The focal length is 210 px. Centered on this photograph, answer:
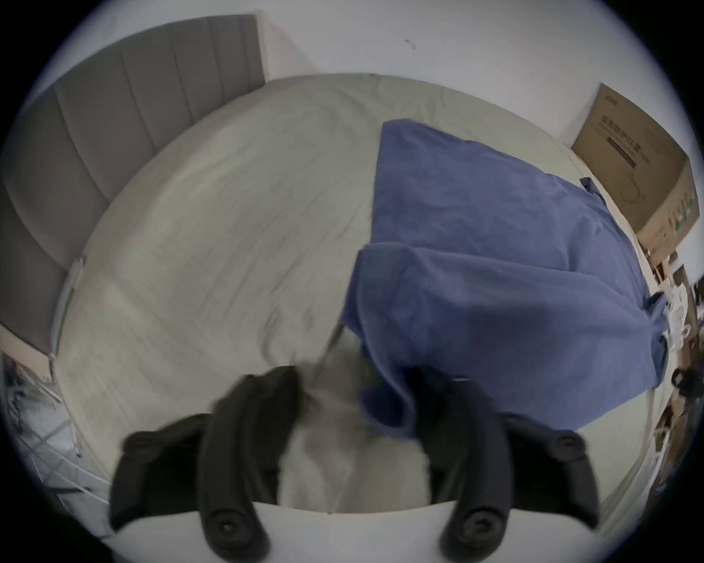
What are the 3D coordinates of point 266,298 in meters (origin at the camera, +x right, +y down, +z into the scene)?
(-0.052, 0.010, 0.121)

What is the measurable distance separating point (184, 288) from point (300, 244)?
0.309ft

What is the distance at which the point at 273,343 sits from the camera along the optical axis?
0.356ft

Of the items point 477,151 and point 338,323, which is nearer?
point 338,323

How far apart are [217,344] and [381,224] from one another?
0.137 m

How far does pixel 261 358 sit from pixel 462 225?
17.1 cm

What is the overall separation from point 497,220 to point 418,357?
0.146 m

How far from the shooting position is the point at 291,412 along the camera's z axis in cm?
9.2

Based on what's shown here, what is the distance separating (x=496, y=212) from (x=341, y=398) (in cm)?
20.0

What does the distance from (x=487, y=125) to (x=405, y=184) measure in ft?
1.244

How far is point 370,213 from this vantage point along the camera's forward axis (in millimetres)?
155

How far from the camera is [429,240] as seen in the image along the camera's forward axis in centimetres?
14.2

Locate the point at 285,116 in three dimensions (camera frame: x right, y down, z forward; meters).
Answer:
(-0.111, -0.275, 0.270)

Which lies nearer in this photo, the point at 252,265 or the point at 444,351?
the point at 444,351

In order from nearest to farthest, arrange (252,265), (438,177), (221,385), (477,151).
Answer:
(221,385), (252,265), (438,177), (477,151)

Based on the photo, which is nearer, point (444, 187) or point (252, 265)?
point (252, 265)

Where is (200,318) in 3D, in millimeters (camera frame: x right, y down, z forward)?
(-99, 24, 113)

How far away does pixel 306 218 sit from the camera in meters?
0.152

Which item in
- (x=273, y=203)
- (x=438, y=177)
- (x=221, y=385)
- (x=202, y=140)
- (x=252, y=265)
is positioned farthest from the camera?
(x=202, y=140)

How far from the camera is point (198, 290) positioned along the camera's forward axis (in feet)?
0.403

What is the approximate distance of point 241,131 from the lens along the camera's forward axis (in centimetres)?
25.2

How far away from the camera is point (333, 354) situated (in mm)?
107

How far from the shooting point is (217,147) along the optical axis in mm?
230
